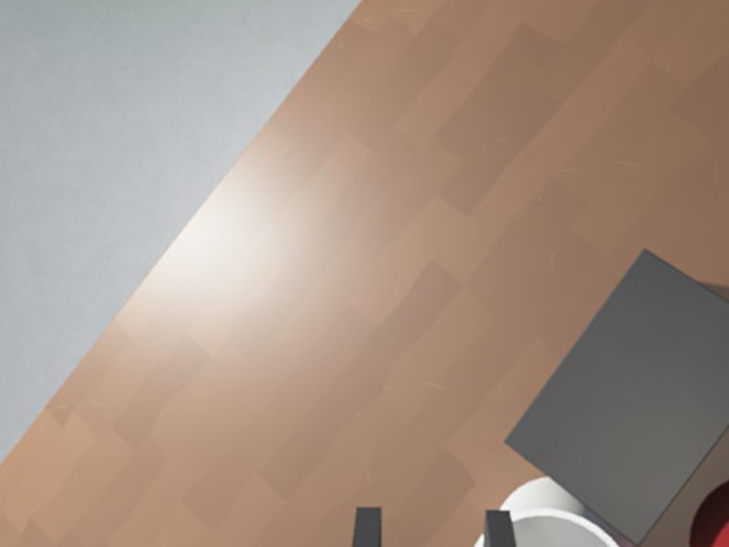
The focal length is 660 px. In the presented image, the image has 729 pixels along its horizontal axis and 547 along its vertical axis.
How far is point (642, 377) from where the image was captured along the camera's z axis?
32.6 cm

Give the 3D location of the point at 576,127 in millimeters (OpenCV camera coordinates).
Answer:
(145, -99, 442)

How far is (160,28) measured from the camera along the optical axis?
4.491 feet

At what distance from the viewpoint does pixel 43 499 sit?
55.3 cm

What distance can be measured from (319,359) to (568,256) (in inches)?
7.57

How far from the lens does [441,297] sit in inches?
18.08

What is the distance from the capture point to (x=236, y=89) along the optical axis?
1.288 meters

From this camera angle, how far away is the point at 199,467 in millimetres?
508

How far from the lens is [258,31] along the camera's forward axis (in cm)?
128.8

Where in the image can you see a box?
(645, 394)

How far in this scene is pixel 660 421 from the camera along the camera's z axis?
0.321m

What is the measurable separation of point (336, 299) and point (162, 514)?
0.703ft

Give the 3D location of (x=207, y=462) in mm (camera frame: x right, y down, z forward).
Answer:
(-117, 143, 506)
